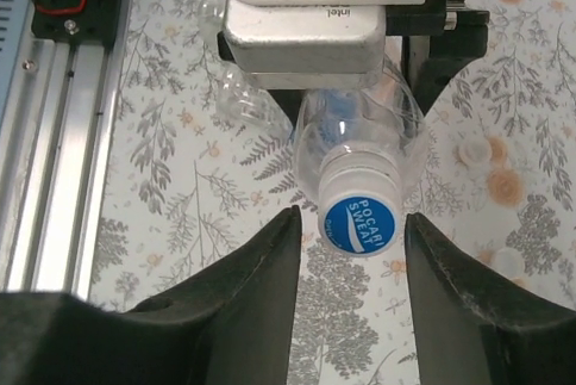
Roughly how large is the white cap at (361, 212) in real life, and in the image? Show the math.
Actual span ≈ 3.7 cm
Edge pixels: (361, 153), (361, 255)
Span in pixels = 255 − 153 = 102 px
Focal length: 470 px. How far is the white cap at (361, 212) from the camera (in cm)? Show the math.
Distance = focal length × actual span ÷ span in pixels = 470 × 3.7 ÷ 102 = 17.0 cm
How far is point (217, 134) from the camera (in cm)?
43.8
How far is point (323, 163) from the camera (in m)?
0.18
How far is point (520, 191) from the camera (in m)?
0.48
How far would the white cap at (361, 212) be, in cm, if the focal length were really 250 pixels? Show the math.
Distance = focal length × actual span ÷ span in pixels = 250 × 3.7 ÷ 102 = 9.1 cm
